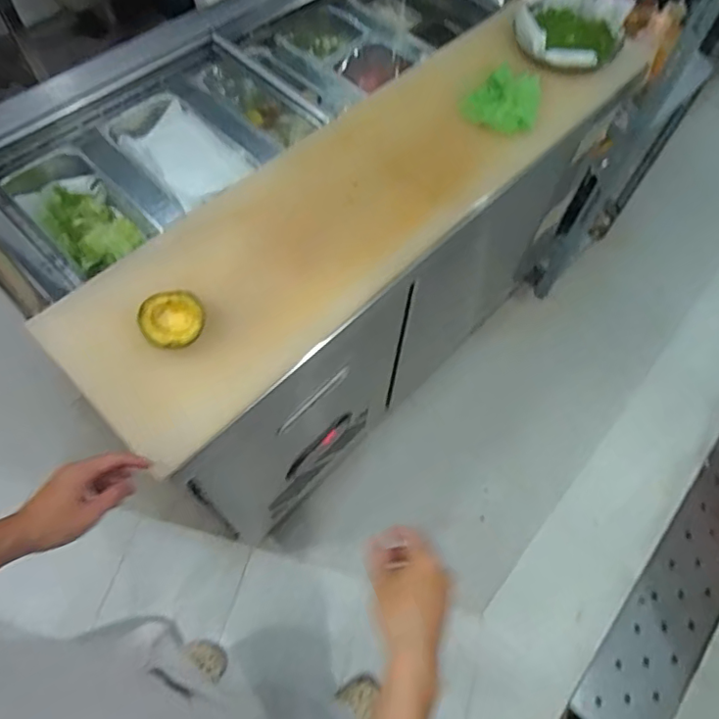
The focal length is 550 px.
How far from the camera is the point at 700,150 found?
2.155 m

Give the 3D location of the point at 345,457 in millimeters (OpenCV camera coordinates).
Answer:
(-38, 266, 1532)

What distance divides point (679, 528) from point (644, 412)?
1.081ft

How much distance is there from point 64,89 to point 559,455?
4.752 feet

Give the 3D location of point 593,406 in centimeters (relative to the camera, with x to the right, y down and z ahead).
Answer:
(68.9, 13.4, 163.2)

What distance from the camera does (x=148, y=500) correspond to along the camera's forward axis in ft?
4.886

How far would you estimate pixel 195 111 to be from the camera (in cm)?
104.4

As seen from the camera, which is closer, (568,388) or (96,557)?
(96,557)

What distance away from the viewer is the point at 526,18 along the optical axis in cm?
102.2

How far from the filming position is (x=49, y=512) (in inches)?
22.44

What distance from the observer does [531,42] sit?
3.300 ft

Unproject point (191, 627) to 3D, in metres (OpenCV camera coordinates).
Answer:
(-0.390, 0.620, 1.329)

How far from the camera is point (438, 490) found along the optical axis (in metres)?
1.534

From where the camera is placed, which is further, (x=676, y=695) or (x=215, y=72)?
(x=676, y=695)

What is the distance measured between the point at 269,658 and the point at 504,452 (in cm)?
79.6

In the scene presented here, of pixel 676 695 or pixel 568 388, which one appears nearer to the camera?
pixel 676 695

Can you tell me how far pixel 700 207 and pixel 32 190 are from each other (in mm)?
2119

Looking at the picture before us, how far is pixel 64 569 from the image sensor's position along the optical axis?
1327 millimetres

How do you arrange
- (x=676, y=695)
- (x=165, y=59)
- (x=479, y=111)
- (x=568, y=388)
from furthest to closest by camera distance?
1. (x=568, y=388)
2. (x=676, y=695)
3. (x=165, y=59)
4. (x=479, y=111)

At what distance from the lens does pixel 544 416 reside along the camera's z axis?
1.609 meters

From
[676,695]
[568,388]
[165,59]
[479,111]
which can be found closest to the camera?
[479,111]

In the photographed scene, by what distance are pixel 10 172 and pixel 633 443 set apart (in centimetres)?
160.9

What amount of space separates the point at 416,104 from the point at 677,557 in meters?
1.287
